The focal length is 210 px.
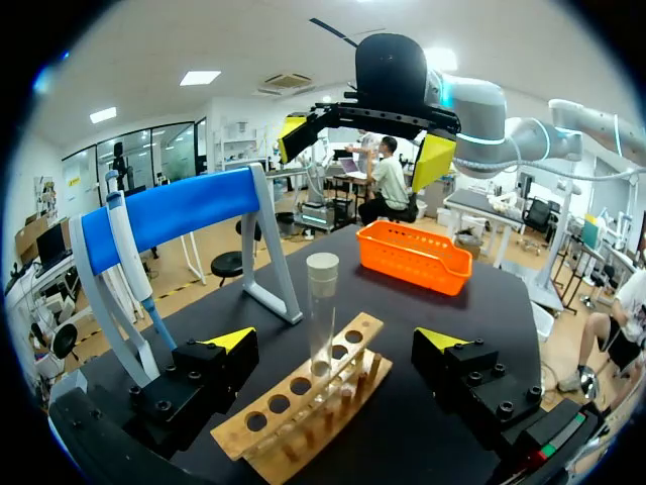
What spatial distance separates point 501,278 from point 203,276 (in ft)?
6.78

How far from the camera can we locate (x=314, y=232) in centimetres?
275.8

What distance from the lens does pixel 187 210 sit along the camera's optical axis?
220 mm

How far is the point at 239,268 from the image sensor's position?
127.9cm

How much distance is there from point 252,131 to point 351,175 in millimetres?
3357

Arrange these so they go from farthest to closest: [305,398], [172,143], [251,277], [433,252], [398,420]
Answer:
[172,143] → [433,252] → [251,277] → [398,420] → [305,398]

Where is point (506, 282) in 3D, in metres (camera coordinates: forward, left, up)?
(0.477, -0.511, -0.088)

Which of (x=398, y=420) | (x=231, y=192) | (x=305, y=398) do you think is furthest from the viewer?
(x=231, y=192)

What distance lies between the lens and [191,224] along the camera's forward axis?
22.6cm

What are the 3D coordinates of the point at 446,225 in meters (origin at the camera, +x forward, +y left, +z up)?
(3.285, -1.938, 0.456)

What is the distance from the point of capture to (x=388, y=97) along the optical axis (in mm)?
156

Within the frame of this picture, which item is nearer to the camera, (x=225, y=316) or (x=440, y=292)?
(x=225, y=316)

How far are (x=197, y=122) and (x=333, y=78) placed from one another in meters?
3.64

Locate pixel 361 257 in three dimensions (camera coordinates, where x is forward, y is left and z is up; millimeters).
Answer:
(548, -74, -12)

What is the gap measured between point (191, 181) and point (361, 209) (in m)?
2.30

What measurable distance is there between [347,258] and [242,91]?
15.631 feet

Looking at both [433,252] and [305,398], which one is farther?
[433,252]

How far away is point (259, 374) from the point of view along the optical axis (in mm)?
271

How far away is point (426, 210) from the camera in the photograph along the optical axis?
3.67 meters

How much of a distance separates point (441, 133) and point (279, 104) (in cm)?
587.3

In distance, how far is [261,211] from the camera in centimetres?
30.5

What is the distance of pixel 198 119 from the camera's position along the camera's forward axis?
12.752 feet

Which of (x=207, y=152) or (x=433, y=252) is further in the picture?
(x=207, y=152)
